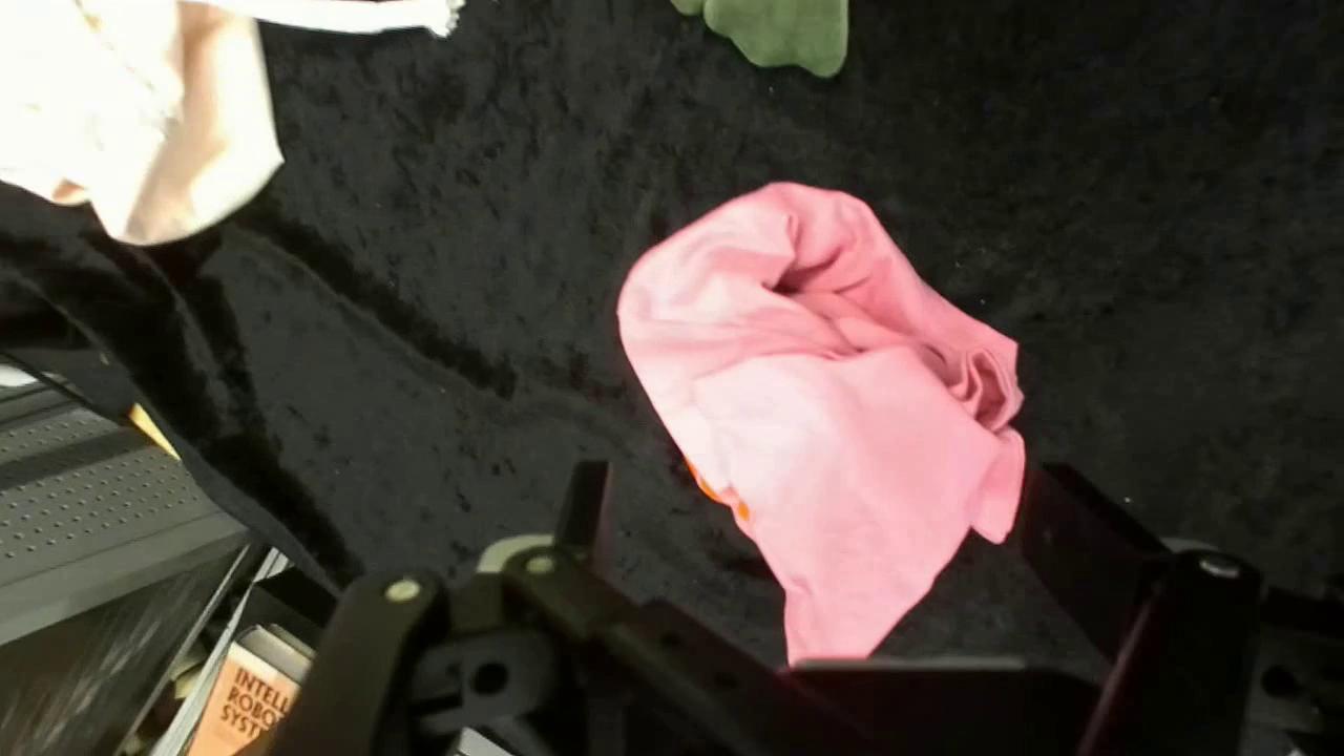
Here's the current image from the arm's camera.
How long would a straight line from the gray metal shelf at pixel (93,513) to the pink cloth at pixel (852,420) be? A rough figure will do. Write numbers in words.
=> One hundred thirty-two centimetres
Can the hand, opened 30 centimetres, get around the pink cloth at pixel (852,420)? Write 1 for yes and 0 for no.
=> 1
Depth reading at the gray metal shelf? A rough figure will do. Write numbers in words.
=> One hundred seventeen centimetres
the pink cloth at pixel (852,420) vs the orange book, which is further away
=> The orange book
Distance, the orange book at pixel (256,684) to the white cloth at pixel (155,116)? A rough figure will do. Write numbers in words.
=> Seventy-five centimetres
